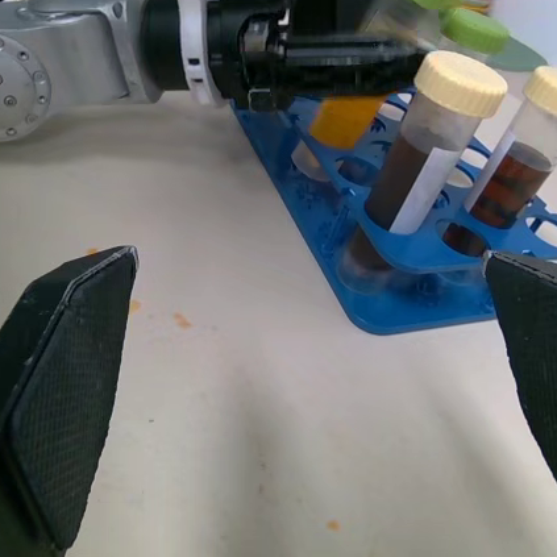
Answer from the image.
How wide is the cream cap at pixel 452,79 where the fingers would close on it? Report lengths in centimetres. Around 3 centimetres
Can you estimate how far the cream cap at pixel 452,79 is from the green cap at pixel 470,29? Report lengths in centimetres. Around 9 centimetres
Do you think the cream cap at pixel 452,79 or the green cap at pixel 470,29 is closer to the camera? The cream cap
